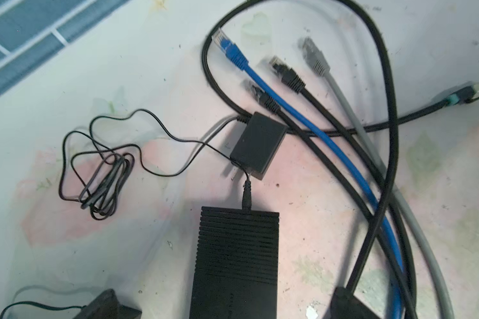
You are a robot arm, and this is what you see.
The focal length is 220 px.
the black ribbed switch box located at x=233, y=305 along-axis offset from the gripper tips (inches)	1.7
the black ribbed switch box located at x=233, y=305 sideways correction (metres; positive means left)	-0.010
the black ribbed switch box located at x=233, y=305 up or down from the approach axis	down
